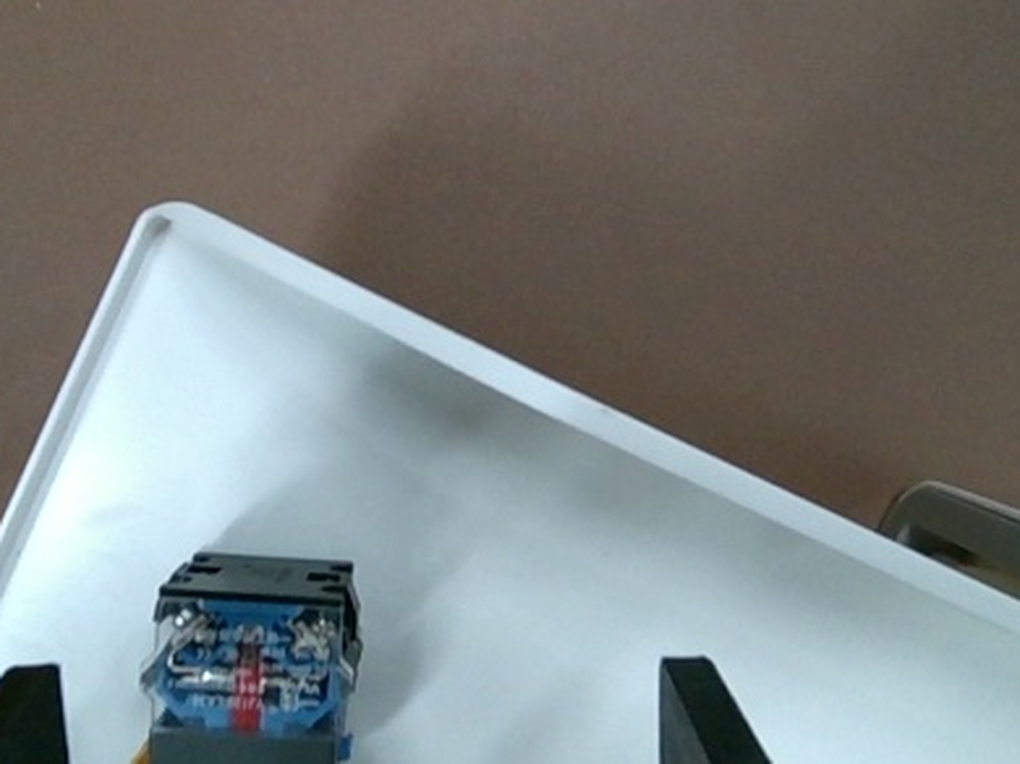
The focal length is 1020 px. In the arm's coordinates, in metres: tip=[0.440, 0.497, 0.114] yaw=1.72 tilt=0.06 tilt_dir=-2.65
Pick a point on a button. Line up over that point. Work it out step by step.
Button: pixel (255, 686)
Going straight down, the gripper lands at: (382, 580)
Offset right in the picture ≈ -0.020 m
Offset up in the picture ≈ -0.005 m
Picture right, in the arm's axes = (cos(yaw), sin(yaw)) = (cos(1.72), sin(1.72)) = (-0.149, 0.989)
Picture up, in the arm's axes = (-sin(yaw), cos(yaw)) = (-0.989, -0.149)
Move = offset right × picture right + offset up × picture up = -0.020 × (-0.149, 0.989) + (-0.005) × (-0.989, -0.149) = (0.008, -0.019) m
New position = tip + move = (0.440, 0.497) + (0.008, -0.019) = (0.448, 0.478) m
Length of the move = √(0.008² + (-0.019)²) = 0.021 m
Already lined up (within 0.02 m)? 0.021 ≥ 0.02, so no
